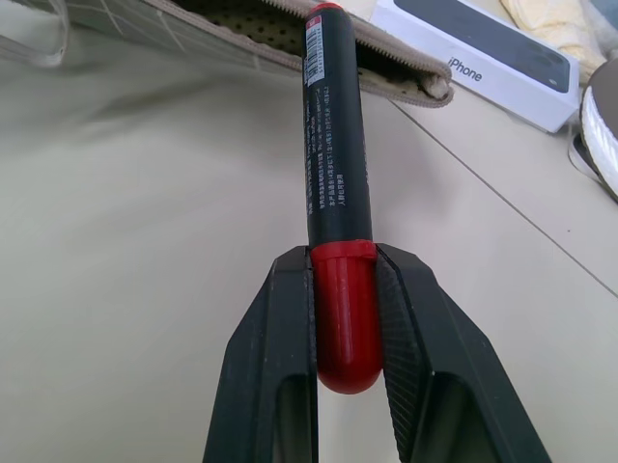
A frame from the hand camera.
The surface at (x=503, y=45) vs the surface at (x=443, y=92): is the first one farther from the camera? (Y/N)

Y

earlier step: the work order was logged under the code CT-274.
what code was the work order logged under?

it was CT-274

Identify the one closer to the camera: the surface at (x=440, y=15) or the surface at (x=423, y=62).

The surface at (x=423, y=62)

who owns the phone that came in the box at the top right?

i can't tell who owns it from the photo.

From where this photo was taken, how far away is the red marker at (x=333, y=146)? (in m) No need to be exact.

0.10 meters

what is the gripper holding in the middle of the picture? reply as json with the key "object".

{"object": "marker"}

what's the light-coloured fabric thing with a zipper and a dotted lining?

it looks like a zippered pouch.

